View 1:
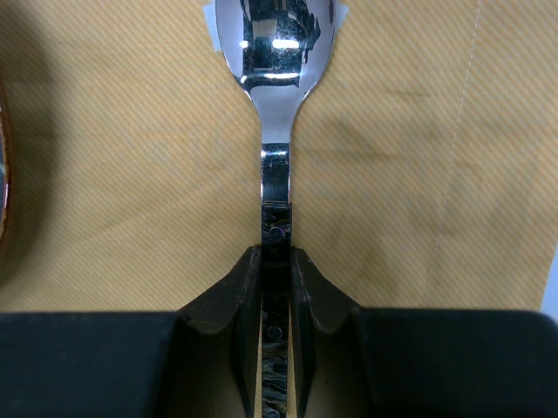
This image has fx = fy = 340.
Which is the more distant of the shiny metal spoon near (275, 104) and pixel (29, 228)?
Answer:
pixel (29, 228)
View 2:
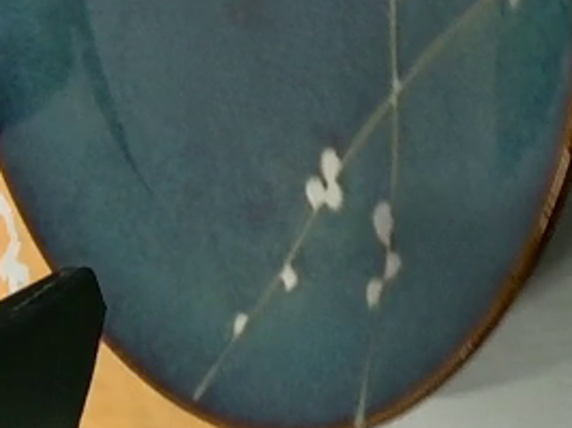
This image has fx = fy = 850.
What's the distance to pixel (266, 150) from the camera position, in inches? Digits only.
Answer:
8
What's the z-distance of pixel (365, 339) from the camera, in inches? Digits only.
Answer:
7
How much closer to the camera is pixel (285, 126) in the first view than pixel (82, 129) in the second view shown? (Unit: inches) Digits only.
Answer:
4
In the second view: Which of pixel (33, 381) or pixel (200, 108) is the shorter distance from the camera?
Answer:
pixel (33, 381)
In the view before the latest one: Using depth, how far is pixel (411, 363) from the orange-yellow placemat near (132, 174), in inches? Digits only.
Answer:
5
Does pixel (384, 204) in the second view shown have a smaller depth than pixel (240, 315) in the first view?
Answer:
Nope
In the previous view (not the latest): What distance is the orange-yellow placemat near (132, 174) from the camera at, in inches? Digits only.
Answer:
6
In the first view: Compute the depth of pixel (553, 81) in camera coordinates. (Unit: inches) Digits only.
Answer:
5
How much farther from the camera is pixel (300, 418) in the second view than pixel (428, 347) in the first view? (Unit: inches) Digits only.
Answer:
6
